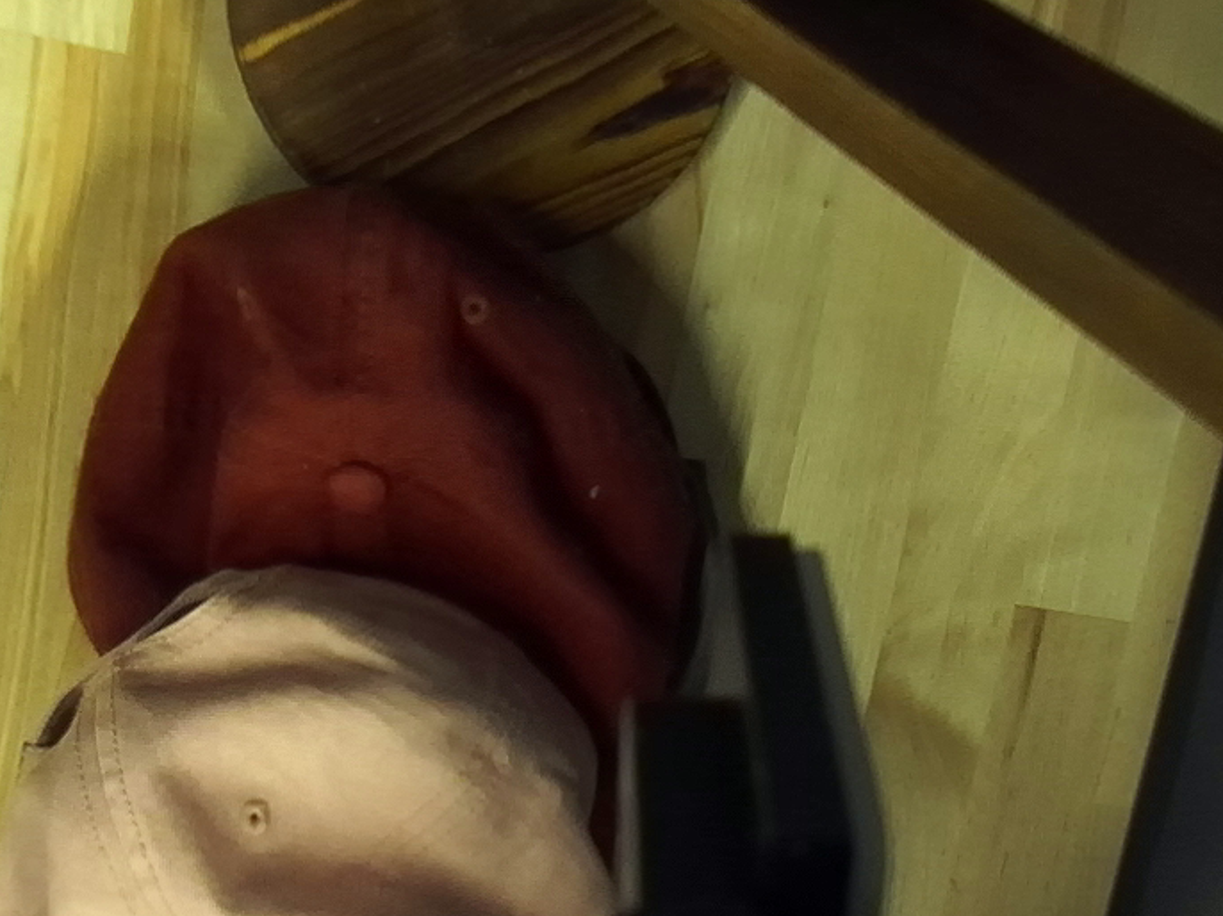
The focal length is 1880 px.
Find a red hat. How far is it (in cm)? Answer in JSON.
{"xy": [377, 414], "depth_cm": 48.9}
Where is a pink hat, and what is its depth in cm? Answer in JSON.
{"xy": [293, 895], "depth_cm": 46.0}
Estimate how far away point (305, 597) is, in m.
0.48
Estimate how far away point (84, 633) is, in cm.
60.0
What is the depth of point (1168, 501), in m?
0.66
